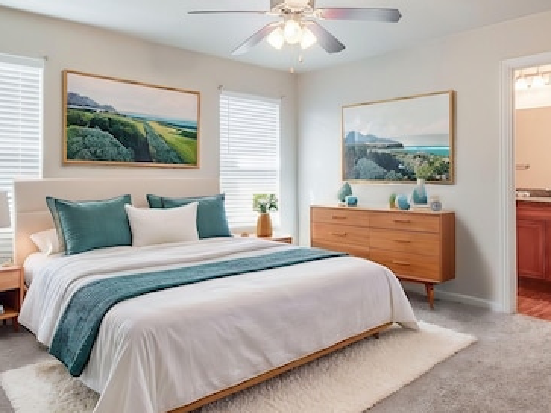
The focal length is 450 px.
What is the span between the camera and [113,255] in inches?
131

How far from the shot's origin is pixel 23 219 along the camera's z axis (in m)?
3.69

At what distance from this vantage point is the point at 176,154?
15.9 ft

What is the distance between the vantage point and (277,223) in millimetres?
5939

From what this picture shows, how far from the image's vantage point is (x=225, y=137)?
5337mm

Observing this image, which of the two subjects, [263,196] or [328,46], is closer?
[328,46]

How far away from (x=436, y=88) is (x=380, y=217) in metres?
1.46

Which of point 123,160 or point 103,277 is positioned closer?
point 103,277

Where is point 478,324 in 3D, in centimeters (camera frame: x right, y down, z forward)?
(171, 98, 391)

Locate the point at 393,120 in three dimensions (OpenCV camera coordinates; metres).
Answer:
(1.32, -0.97, 5.00)

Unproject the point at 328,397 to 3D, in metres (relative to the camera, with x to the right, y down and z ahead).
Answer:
(0.30, 1.07, 2.62)

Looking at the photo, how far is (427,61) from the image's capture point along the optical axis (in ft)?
15.3

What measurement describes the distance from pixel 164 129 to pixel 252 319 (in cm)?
283

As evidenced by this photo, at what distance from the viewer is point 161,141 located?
471 centimetres

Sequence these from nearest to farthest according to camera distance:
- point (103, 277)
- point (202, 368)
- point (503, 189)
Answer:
point (202, 368) → point (103, 277) → point (503, 189)

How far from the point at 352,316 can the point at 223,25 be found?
276 centimetres

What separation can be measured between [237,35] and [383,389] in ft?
11.0

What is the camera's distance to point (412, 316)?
358cm

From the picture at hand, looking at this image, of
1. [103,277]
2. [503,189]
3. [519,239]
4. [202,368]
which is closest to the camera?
[202,368]

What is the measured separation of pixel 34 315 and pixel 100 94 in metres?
2.16

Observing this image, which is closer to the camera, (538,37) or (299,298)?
(299,298)

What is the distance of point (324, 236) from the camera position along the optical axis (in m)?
5.20

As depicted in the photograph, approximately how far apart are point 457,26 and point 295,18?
2143 mm
